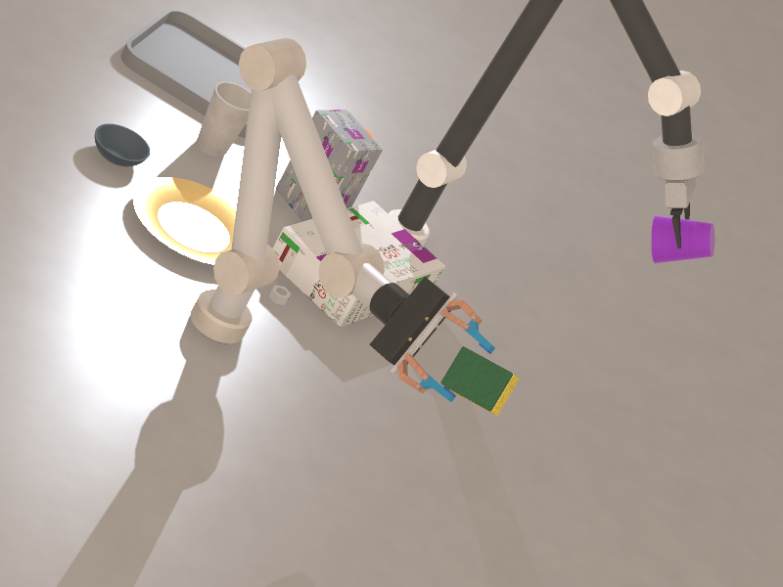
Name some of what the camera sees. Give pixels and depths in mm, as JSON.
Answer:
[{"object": "plate", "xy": [186, 216], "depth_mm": 3711}, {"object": "cup", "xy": [691, 240], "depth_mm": 3632}]

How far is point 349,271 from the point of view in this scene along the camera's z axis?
134.18 inches

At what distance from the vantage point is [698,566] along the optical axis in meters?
3.599

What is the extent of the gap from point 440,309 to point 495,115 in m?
1.081

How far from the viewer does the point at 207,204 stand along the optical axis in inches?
147.72

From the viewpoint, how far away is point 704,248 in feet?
11.918

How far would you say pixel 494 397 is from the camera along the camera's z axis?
325.4 cm

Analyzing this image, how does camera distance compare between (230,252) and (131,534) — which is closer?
(131,534)

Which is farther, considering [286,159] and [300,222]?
[286,159]

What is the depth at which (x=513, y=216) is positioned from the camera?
4136 millimetres

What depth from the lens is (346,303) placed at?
3.653m

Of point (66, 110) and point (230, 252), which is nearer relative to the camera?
point (230, 252)

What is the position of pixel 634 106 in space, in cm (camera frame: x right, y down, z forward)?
(43.6, -33.6, 464.1)

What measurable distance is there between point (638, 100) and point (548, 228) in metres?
0.597

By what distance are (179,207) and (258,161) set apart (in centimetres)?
34.3

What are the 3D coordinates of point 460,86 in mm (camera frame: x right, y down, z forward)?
(117, -352, 4404)

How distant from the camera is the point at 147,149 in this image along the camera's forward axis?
12.348 feet

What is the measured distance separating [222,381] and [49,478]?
14.95 inches
